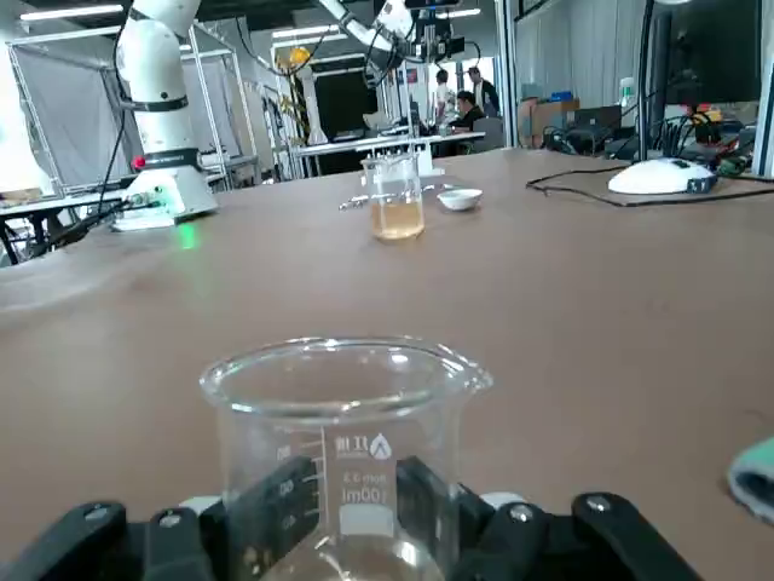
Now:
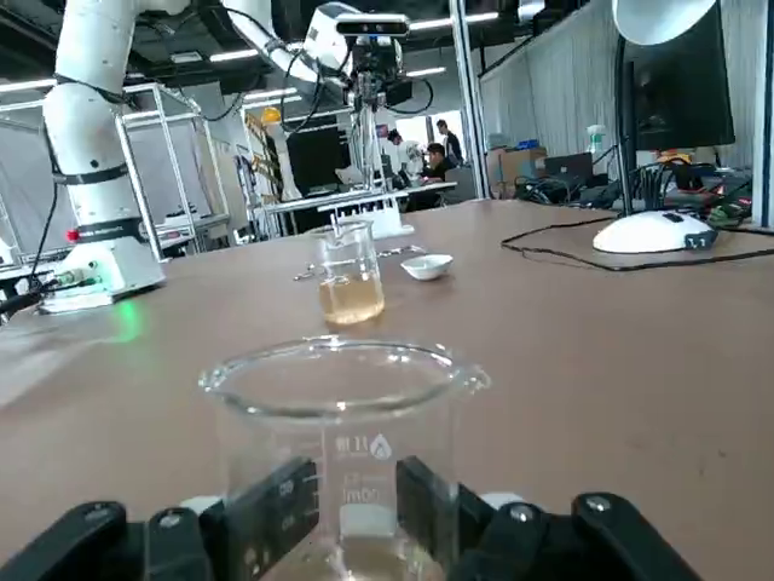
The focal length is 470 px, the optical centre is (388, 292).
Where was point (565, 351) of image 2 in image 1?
[570, 256]
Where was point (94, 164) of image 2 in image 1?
[164, 94]
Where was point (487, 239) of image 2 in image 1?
[514, 180]
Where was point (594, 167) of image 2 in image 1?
[622, 120]
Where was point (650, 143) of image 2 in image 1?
[680, 97]
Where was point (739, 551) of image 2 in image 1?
[657, 344]
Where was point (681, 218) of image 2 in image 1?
[688, 165]
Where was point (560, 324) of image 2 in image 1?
[569, 241]
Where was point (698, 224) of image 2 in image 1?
[702, 171]
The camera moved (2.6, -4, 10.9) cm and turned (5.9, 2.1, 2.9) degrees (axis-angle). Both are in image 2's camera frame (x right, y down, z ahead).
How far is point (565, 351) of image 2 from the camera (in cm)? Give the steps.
Same point in image 1: (570, 256)
Lens distortion: small
With the camera's turn undone = (570, 256) rotated by (-5.9, -2.1, -2.9) degrees = (549, 296)
Disparity in y = 296 - 351 = -55 px
Pixels from centre = 296 - 292 = 4 px
Depth = (focal length * move down - pixels from centre * move ahead) / disparity = (470 * (-4) - 4 * 10.9) / (-55) = (-1880 - 43.6) / (-55) = -1923.6 / (-55) = 35.0 cm
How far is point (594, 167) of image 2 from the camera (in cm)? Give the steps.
Same point in image 1: (622, 120)
Lens distortion: small
With the camera's turn undone = (622, 120) rotated by (-5.9, -2.1, -2.9) degrees = (586, 165)
Disparity in x = 586 - 594 = -8 px, too small to triangulate
Estimated depth ~ 139.0 cm
